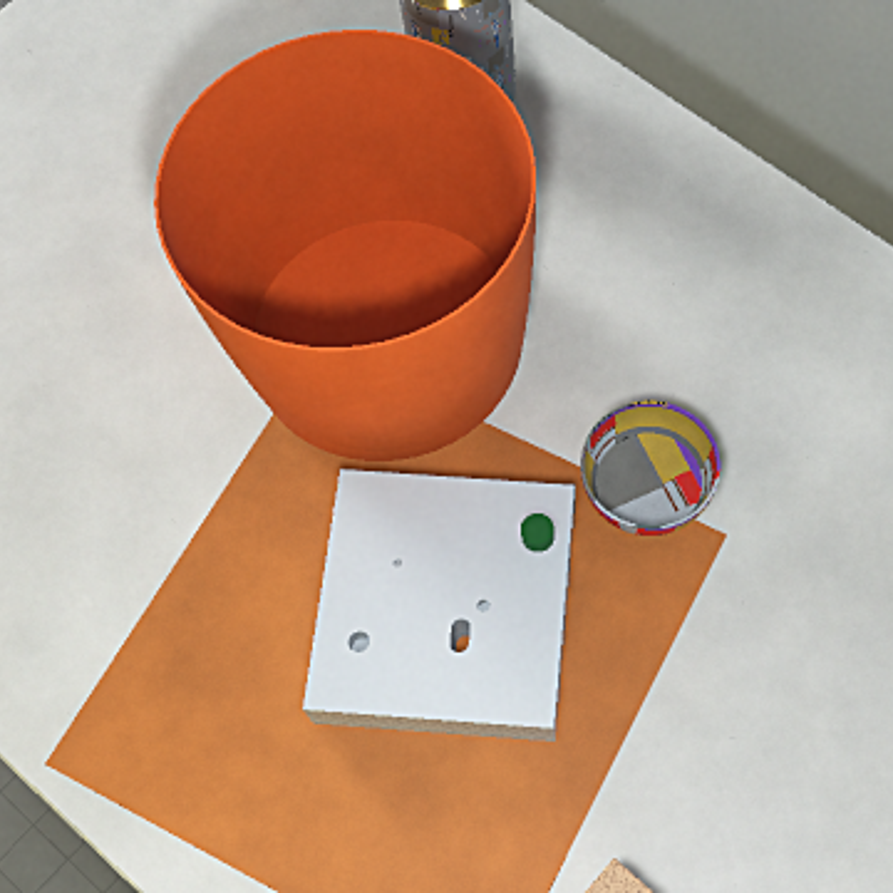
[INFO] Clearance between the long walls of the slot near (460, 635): 0.010 metres
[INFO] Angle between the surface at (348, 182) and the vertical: 6 deg
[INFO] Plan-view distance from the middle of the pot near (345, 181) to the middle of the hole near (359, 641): 0.200 metres
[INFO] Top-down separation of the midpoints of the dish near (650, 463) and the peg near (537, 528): 0.077 metres
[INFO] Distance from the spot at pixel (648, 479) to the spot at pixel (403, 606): 0.161 metres
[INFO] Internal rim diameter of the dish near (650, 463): 0.075 metres
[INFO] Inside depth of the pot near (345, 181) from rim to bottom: 0.162 metres
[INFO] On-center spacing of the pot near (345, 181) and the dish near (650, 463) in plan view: 0.184 metres
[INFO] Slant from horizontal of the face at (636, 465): 0 deg
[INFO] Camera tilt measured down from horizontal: 65 deg
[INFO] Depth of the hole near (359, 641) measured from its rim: 0.013 metres
